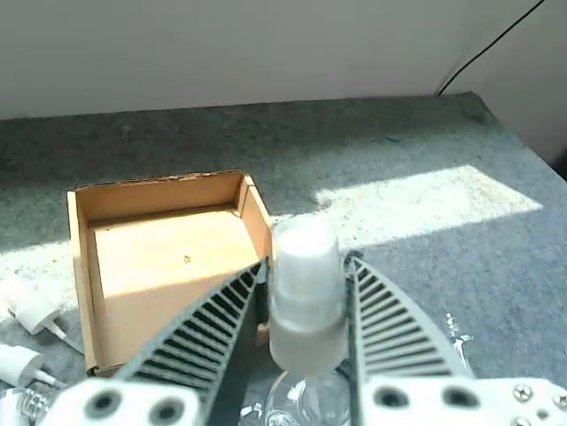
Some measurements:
Prompt: Next, the distance between point 159,394 and the box @ 160,257. Roughly is fine. Reply in plain English.
Response: About 11 inches apart.

Prompt: Depth to the box @ 160,257, please. Roughly is fine. Reply in plain English.
Response: I'd estimate 13 inches.

Prompt: Is the camera more than 10 inches away from point 248,96? Return a boolean.
Response: true

Prompt: Would you say point 153,379 or point 280,97 is farther from the camera? Reply in plain English.
Response: I think point 280,97.

Prompt: For this image, is point 178,295 less than 20 inches away from the camera? Return a boolean.
Response: true

Prompt: farther from camera: point 321,155 than point 159,394? Return a boolean.
Response: true

Prompt: Depth reading at point 433,92? Roughly is fine. Reply in plain English.
Response: About 26 inches from the camera.

Prompt: Work out how far point 248,96 is from point 280,97. Roughly is fine. Reply in plain English.
Response: Just about 2 inches.

